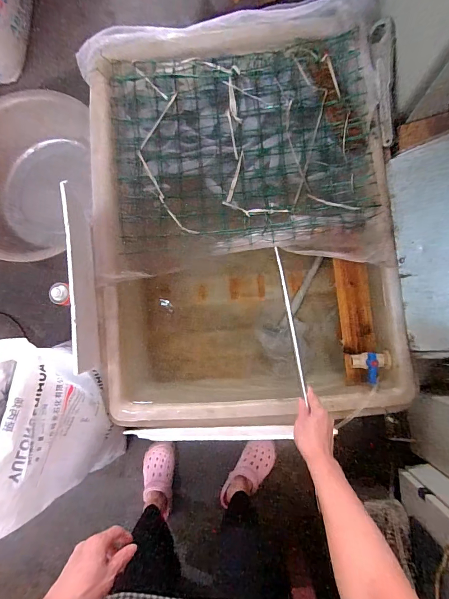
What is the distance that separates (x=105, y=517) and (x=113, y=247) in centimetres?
91.5

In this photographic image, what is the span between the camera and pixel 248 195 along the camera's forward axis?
929 millimetres

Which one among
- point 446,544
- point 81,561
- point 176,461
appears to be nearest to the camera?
point 81,561

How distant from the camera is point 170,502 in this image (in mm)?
1014

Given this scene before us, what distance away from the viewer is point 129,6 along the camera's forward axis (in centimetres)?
125.8

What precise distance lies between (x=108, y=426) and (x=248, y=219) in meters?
0.677

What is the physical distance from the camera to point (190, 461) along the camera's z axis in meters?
1.063

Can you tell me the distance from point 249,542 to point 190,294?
2.370 feet

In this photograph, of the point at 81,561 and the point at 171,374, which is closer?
the point at 81,561

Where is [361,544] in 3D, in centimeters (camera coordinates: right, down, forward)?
(16.5, 29.6, 39.5)

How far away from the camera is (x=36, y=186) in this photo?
1.210 m

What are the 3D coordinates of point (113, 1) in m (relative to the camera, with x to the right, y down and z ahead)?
(-0.417, -1.121, 1.232)

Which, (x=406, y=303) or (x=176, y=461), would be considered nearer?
(x=406, y=303)

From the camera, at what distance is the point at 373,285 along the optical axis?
2.847ft

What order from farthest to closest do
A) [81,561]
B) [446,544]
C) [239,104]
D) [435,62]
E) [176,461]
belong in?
[176,461], [239,104], [435,62], [446,544], [81,561]

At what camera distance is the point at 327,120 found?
918mm

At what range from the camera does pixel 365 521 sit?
1.375 feet

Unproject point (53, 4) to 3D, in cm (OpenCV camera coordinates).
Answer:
(-61.4, -105.8, 117.4)

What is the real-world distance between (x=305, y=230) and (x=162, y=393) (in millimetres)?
660

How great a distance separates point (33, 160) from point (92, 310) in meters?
0.700

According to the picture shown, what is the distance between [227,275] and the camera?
3.424 feet

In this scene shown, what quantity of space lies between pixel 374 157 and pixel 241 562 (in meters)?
1.141

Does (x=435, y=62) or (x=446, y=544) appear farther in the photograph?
(x=435, y=62)
